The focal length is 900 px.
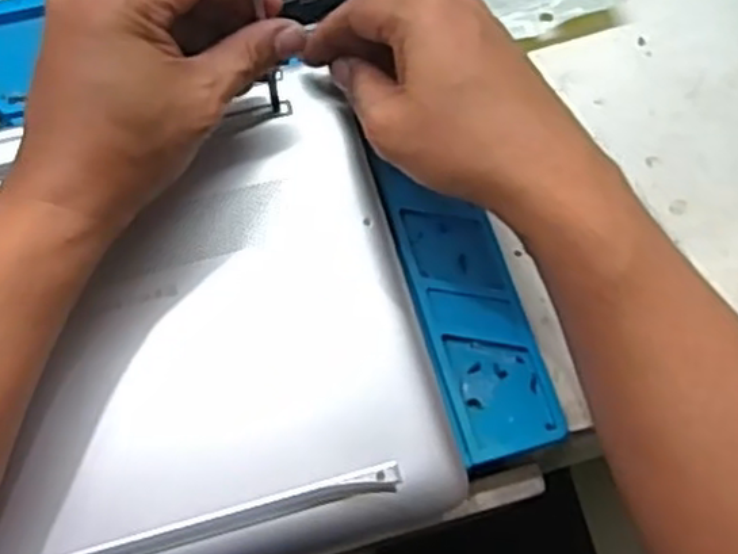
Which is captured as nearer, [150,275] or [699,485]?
[699,485]

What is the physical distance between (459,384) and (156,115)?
0.20 m

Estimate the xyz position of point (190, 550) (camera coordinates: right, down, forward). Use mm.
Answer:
(-81, 123, 412)

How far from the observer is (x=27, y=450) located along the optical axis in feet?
1.33

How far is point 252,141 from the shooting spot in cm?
47.0

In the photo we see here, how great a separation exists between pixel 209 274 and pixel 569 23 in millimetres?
258

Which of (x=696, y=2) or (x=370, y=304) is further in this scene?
(x=696, y=2)

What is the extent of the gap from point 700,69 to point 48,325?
0.39 m

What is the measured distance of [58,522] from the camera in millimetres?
402

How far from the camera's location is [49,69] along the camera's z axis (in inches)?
14.55

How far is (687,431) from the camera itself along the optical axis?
360 millimetres

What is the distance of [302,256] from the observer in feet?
1.50

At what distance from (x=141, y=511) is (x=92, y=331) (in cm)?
8.6

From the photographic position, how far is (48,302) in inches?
14.52

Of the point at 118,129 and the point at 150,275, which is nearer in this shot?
the point at 118,129

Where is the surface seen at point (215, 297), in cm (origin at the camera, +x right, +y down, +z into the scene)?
(-7.6, 1.0, 44.3)

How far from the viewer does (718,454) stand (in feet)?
1.16

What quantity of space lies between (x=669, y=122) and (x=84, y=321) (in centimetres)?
33.8

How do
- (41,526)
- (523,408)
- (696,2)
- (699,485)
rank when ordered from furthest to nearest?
(696,2), (523,408), (41,526), (699,485)

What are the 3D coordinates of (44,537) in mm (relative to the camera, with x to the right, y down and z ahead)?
(-144, 114, 399)

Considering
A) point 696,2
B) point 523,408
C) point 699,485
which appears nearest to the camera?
point 699,485

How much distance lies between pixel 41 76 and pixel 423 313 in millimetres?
215

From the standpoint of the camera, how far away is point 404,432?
0.43 meters
